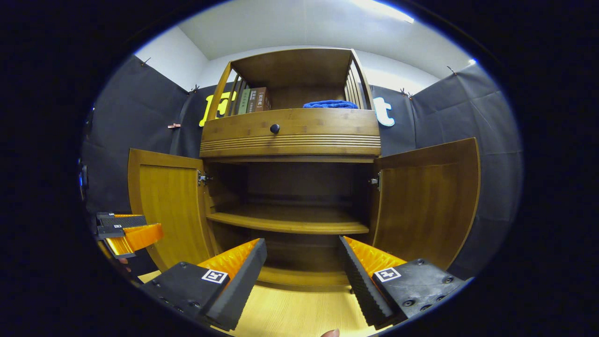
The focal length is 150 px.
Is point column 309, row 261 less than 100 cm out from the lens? yes
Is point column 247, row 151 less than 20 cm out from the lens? no
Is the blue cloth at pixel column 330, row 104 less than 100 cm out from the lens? yes
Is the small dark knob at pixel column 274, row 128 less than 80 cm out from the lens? yes
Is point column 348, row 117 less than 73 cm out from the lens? yes
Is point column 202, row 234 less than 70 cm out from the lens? yes
